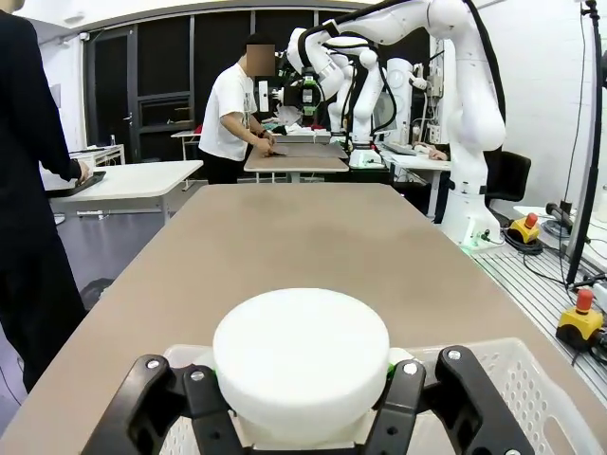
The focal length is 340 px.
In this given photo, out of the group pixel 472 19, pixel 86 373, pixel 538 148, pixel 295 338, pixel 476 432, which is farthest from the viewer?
pixel 538 148

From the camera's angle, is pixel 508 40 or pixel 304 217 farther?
pixel 508 40

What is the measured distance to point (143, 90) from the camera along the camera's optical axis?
409.2cm

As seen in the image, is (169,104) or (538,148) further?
(169,104)

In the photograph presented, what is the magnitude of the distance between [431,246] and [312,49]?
58.2 centimetres

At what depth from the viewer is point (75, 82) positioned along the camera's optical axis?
148.75 inches

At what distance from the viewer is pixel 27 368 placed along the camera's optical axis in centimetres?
84.9

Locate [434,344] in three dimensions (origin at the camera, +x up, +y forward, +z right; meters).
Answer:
(-0.124, 0.351, 0.149)

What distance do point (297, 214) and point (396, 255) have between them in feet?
0.921

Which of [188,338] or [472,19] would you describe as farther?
[472,19]

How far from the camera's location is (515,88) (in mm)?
2908

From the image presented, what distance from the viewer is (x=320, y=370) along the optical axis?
85 millimetres

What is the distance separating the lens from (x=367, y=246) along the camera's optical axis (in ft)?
1.973

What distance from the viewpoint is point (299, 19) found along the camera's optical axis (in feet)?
12.540

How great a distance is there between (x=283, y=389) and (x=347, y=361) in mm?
19

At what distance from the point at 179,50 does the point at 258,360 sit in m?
4.836

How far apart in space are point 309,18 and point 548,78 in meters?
2.958

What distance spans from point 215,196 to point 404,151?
73.74 inches

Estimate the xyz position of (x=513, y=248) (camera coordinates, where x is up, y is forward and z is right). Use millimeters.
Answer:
(-46, 914, 649)

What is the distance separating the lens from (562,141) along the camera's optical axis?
7.817 ft

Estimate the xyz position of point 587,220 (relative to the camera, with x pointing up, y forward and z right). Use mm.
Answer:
(30, 568, 630)

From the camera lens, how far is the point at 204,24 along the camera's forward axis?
3.748m

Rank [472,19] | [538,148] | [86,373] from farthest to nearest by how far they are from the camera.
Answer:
[538,148]
[472,19]
[86,373]
